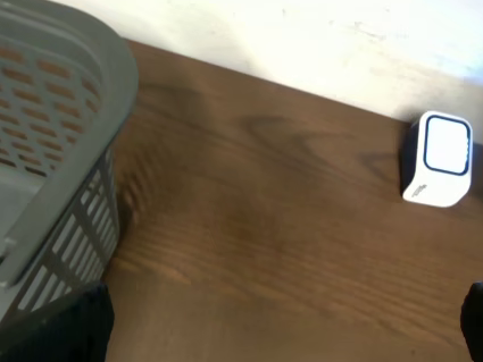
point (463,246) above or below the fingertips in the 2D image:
Above
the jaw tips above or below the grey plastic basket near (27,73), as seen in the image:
Below
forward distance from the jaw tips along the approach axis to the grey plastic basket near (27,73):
244 mm
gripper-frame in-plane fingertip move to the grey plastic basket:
Left by 217 mm / up by 11 mm
